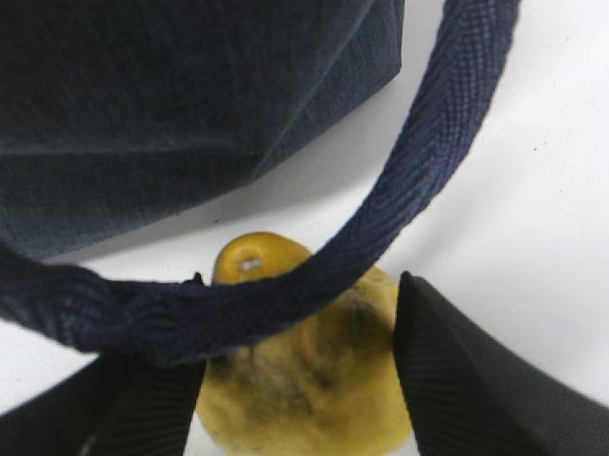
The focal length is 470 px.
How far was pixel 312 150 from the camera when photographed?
0.221 metres

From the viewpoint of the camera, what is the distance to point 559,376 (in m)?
0.179

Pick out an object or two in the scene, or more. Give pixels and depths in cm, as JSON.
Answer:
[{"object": "pear", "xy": [304, 380], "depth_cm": 11.6}]

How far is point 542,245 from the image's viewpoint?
0.203m

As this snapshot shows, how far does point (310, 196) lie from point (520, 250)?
93 mm

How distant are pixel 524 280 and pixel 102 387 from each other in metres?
0.174

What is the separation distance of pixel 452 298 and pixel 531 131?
9.7 cm

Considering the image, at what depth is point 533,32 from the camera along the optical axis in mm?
258

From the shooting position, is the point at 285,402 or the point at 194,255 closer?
the point at 285,402

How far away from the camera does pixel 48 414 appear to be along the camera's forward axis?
6.5cm

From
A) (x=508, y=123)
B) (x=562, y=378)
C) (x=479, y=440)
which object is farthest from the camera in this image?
(x=508, y=123)

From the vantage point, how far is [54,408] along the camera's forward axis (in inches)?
2.62

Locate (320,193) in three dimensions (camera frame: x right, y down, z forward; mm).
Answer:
(6, -8, 212)

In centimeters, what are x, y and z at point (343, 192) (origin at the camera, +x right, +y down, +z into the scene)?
(1.7, -0.8, 21.2)

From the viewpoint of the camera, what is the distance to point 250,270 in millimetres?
110

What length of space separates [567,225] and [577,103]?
0.071m

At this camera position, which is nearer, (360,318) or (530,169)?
(360,318)

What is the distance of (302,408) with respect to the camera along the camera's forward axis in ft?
0.379
